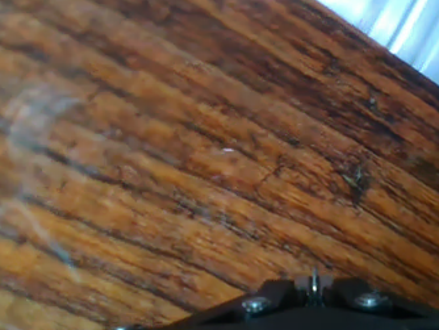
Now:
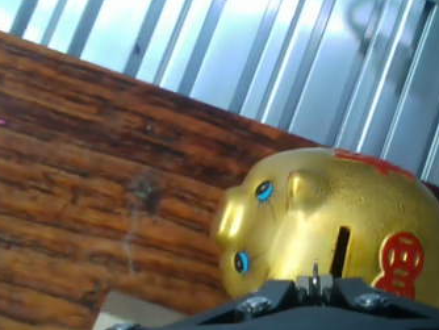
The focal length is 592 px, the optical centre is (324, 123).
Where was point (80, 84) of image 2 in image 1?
[310, 31]
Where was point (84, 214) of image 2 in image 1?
[285, 191]
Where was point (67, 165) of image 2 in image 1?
[277, 127]
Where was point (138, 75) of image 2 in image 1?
[373, 32]
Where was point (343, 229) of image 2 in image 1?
out of view
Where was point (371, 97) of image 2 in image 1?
out of view
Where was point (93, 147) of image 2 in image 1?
[309, 112]
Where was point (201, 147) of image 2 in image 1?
[422, 135]
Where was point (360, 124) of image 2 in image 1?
out of view
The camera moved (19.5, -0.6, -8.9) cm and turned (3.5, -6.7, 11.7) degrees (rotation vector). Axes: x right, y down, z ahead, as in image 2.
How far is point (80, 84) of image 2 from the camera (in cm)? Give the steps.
In image 1: (310, 31)
Lens distortion: small
Without the rotation = (310, 31) rotated by (-3.5, 6.7, -11.7) degrees = (364, 65)
Shift in x = 364 - 80 = 284 px
Pixels from centre = 364 - 324 = 40 px
Depth = (focal length × move right - pixels from centre × move ahead) / shift = (592 × 19.5 - 40 × (-8.9)) / 284 = (11544 - (-356)) / 284 = 11900 / 284 = 41.9 cm
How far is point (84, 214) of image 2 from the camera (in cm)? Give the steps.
In image 1: (285, 191)
Lens distortion: small
Without the rotation = (285, 191) rotated by (-3.5, 6.7, -11.7) degrees = (372, 227)
Shift in x = 372 - 84 = 288 px
Pixels from centre = 372 - 324 = 48 px
Depth = (focal length × move right - pixels from centre × move ahead) / shift = (592 × 19.5 - 48 × (-8.9)) / 288 = (11544 - (-427.2)) / 288 = 11971.2 / 288 = 41.6 cm
